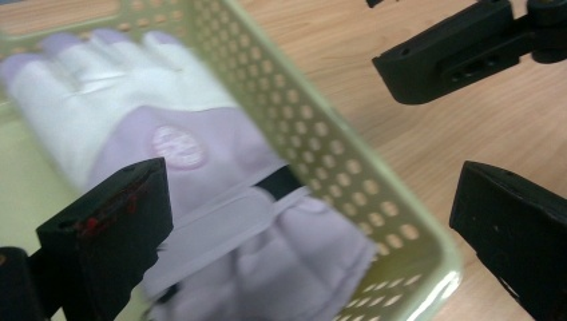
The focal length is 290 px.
Quick one: depth of the white-and-lilac glove seen at (123, 102)? Give it in meters. A rough figure will do. -> Roughly 0.16 m.
Please check if the round logo seen at (175, 145)'s width goes beyond 0.01 m. -> Yep.
